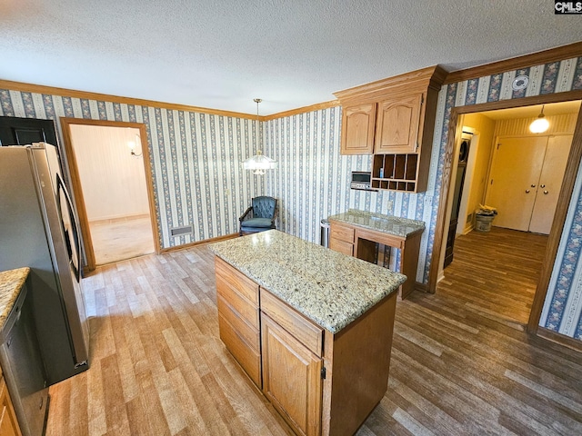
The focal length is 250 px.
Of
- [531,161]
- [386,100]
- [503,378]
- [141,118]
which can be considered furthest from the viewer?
[531,161]

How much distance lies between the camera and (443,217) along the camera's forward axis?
2906 millimetres

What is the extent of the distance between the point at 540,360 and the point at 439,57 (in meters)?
2.74

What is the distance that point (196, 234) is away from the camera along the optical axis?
486 cm

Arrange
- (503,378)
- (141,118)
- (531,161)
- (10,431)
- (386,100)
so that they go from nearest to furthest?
(10,431), (503,378), (386,100), (141,118), (531,161)

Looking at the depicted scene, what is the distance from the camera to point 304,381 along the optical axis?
4.32 ft

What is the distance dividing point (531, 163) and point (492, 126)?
113 centimetres

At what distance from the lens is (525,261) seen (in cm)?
410

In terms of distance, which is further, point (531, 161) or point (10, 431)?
point (531, 161)

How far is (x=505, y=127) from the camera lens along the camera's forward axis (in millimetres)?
5629

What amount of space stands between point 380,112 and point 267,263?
2.38 meters

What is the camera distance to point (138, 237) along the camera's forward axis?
543 cm

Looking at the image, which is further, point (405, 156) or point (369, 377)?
point (405, 156)

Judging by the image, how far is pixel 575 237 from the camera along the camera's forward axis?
216 cm

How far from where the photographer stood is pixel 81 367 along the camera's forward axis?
79.3 inches

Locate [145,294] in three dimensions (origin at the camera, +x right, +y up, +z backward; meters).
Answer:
(-1.83, -0.97, -3.16)

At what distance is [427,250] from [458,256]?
1.76 meters

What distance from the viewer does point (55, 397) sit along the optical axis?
179 centimetres

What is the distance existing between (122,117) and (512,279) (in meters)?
6.09

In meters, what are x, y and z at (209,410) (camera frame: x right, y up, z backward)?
(-0.55, -1.30, -1.70)

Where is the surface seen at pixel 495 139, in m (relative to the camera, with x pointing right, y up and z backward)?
(4.72, 1.82, -5.80)

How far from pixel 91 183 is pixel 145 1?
6629 millimetres

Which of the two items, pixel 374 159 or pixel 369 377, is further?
pixel 374 159
